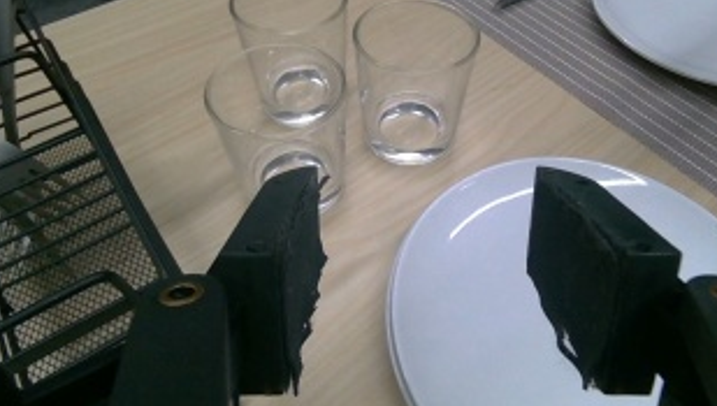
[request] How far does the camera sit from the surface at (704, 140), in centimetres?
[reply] About 34.3 centimetres from the camera.
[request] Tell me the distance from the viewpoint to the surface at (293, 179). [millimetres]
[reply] It's 102 millimetres away.
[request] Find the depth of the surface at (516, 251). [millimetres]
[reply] It's roughly 289 millimetres from the lens.
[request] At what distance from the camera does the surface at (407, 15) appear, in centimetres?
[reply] I'd say 31.4 centimetres.
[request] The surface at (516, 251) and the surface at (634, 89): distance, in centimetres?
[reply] Straight line: 19.0 centimetres.
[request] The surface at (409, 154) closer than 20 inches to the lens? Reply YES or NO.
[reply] YES
